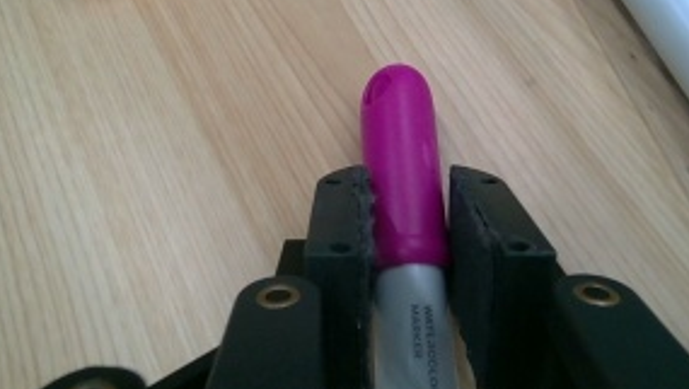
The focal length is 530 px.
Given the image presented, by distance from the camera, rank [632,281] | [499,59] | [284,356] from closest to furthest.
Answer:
[284,356] < [632,281] < [499,59]

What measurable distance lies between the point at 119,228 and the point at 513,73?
3.94 inches

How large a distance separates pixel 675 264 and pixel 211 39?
12.2 cm

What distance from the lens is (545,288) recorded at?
0.071 meters

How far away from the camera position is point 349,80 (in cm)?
13.0

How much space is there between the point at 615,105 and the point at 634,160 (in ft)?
0.050

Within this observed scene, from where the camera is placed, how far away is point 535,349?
0.243ft

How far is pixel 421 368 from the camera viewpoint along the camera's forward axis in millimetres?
80

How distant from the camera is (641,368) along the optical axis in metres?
0.055

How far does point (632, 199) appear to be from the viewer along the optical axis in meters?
0.116

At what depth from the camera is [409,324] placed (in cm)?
8.3

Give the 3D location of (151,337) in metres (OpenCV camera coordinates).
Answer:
(-0.038, 0.028, 0.107)

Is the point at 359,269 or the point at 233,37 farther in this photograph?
the point at 233,37

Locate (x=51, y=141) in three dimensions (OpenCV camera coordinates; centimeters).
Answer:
(-6.9, -1.3, 12.6)

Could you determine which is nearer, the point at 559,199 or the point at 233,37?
the point at 559,199

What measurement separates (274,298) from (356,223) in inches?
0.64

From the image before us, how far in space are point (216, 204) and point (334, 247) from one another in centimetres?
5.3

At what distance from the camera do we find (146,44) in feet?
0.448

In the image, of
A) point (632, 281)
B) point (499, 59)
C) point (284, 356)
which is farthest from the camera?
point (499, 59)

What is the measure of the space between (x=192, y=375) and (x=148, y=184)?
0.065 metres

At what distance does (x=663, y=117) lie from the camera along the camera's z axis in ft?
0.406

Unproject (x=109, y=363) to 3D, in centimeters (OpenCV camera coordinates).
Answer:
(-4.6, 3.3, 10.6)
